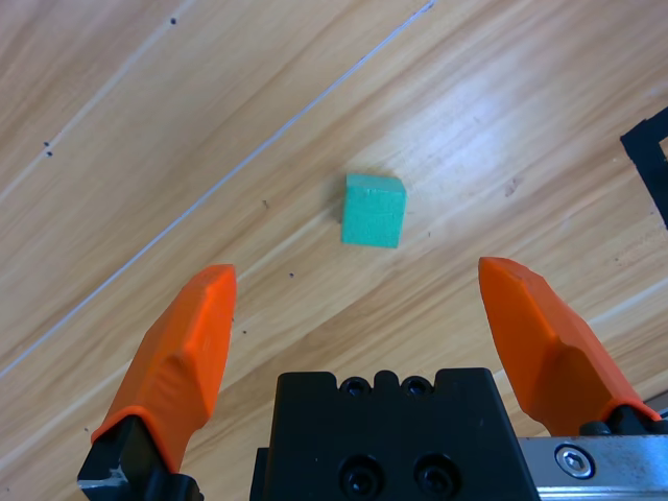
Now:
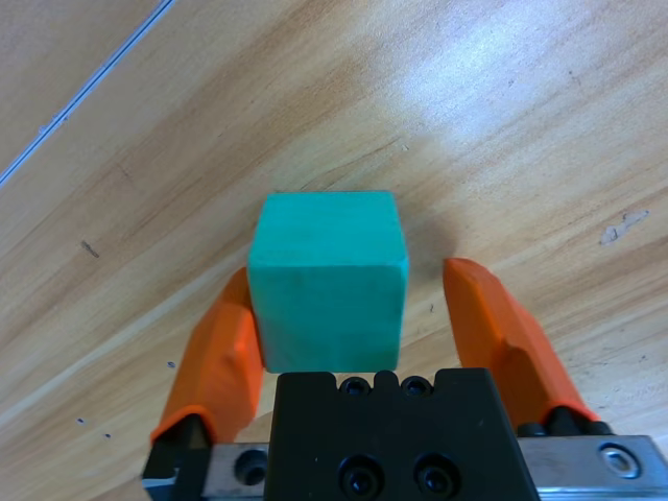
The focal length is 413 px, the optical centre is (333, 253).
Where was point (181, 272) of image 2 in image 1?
[306, 216]
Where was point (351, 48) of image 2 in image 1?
[387, 111]
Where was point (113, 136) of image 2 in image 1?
[288, 148]
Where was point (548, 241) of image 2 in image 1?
[480, 194]
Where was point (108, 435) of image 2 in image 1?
[244, 332]
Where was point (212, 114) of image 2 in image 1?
[331, 138]
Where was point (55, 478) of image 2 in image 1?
hidden
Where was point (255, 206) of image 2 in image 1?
[345, 179]
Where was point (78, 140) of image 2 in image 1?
[273, 150]
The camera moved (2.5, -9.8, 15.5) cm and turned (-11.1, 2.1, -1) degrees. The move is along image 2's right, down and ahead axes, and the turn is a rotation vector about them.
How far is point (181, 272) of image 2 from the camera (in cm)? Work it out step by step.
In image 1: (306, 216)
Lens distortion: small
Without the rotation = (306, 216) rotated by (11.1, -2.1, 1) degrees = (291, 132)
Parallax in y = 132 - 272 = -140 px
Pixels from centre = 132 - 253 = -121 px
Depth = (focal length * move down - pixels from centre * move ahead) / parallax = (413 * (-9.8) - (-121) * 15.5) / (-140) = (-4047.4 - (-1875.5)) / (-140) = -2171.9 / (-140) = 15.5 cm
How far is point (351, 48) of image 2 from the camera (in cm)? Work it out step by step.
In image 1: (387, 111)
Lens distortion: small
Without the rotation = (387, 111) rotated by (11.1, -2.1, 1) degrees = (379, 16)
Parallax in y = 16 - 48 = -32 px
Pixels from centre = 16 - 253 = -237 px
Depth = (focal length * move down - pixels from centre * move ahead) / parallax = (413 * (-9.8) - (-237) * 15.5) / (-32) = (-4047.4 - (-3673.5)) / (-32) = -373.9 / (-32) = 11.7 cm
